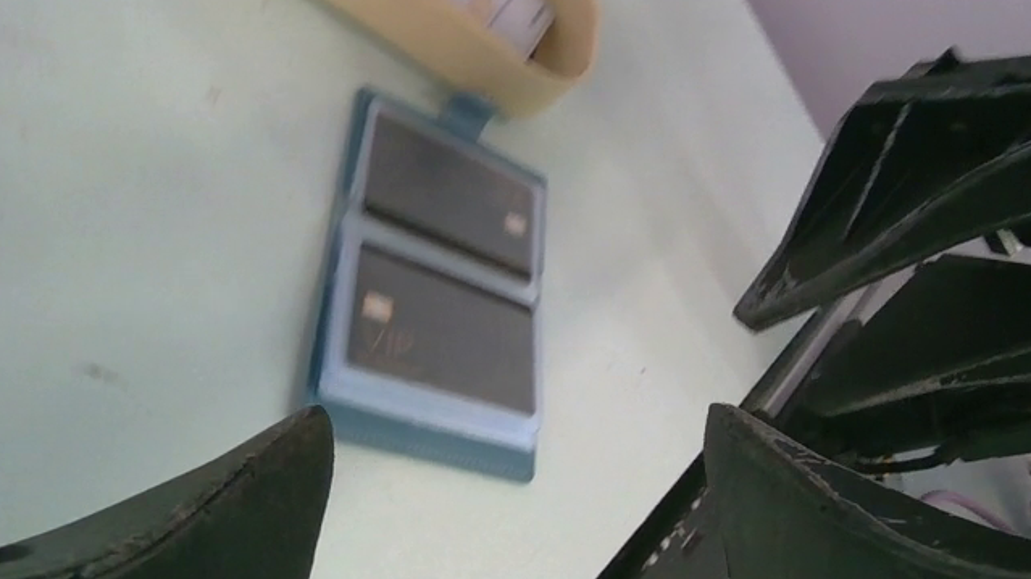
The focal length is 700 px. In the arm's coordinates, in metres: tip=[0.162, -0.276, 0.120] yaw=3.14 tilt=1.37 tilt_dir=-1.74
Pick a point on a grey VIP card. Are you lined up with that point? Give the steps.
Grey VIP card: at (442, 336)
Where the gripper would land if lowered straight down: (300, 506)
Offset right in the image ≈ 0.044 m
Offset up in the image ≈ 0.069 m
Image right, in the arm's axes = (cos(yaw), sin(yaw)) = (cos(3.14), sin(3.14)) = (-1.000, 0.002)
Image up, in the arm's axes = (-sin(yaw), cos(yaw)) = (-0.002, -1.000)
Move = offset right × image right + offset up × image up = 0.044 × (-1.000, 0.002) + 0.069 × (-0.002, -1.000) = (-0.044, -0.069) m
New position = tip + move = (0.162, -0.276) + (-0.044, -0.069) = (0.118, -0.345) m
Length of the move = √((-0.044)² + (-0.069)²) = 0.082 m
Lined up (within 0.02 m)? 0.082 ≥ 0.02, so no
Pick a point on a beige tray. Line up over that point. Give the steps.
Beige tray: at (471, 63)
Where the gripper would land if lowered straight down: (300, 506)
Offset right in the image ≈ 0.042 m
Offset up in the image ≈ 0.200 m
Image right, in the arm's axes = (cos(yaw), sin(yaw)) = (cos(3.14), sin(3.14)) = (-1.000, 0.002)
Image up, in the arm's axes = (-sin(yaw), cos(yaw)) = (-0.002, -1.000)
Move = offset right × image right + offset up × image up = 0.042 × (-1.000, 0.002) + 0.200 × (-0.002, -1.000) = (-0.042, -0.200) m
New position = tip + move = (0.162, -0.276) + (-0.042, -0.200) = (0.120, -0.476) m
Length of the move = √((-0.042)² + (-0.200)²) = 0.204 m
Lined up before the move (within 0.02 m)? 0.204 ≥ 0.02, so no
